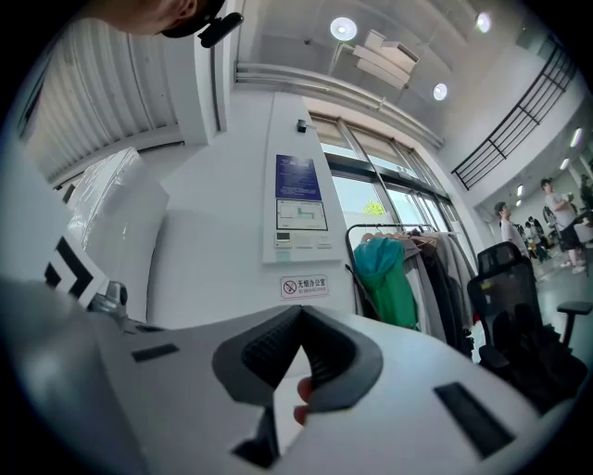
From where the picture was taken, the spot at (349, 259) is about 76 cm away.
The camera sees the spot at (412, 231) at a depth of 84 cm.
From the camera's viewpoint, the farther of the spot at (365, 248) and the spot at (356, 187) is the spot at (356, 187).
